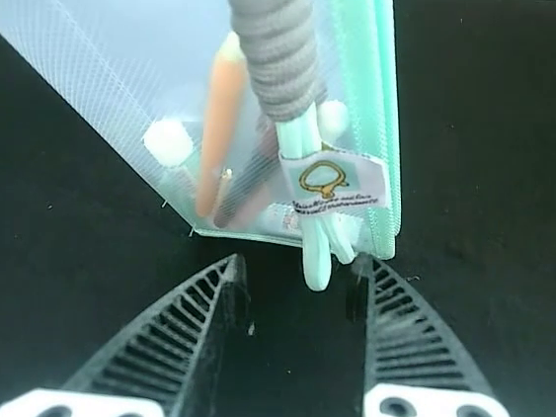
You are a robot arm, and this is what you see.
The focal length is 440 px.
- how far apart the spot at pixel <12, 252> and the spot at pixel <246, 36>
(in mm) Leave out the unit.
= 285
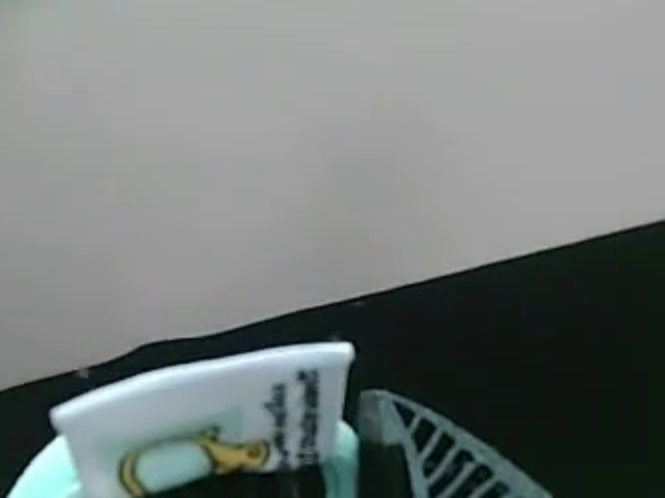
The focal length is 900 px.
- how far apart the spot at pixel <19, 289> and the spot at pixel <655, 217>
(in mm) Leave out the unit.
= 303
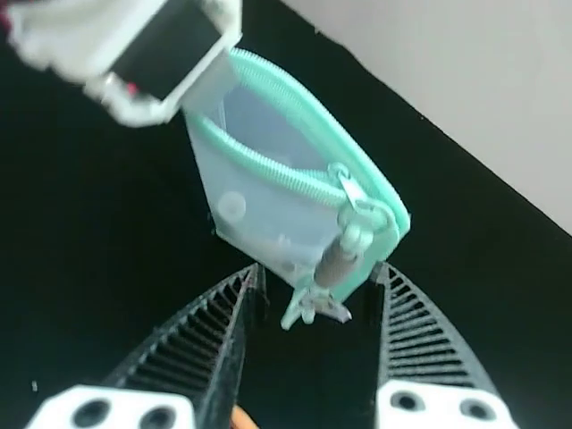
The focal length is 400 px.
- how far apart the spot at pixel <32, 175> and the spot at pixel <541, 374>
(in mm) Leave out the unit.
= 494
